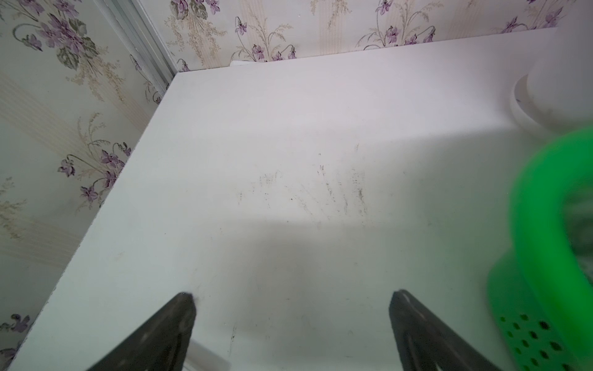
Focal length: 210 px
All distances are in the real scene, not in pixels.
Euclidean the spot at pixel x=230, y=358–the spot at pixel x=398, y=110 - 0.291 m
true distance the spot at pixel x=270, y=230 to the spot at pixel x=73, y=326 - 0.189 m
d(the spot at pixel x=119, y=291, the spot at pixel x=443, y=281) - 0.277 m
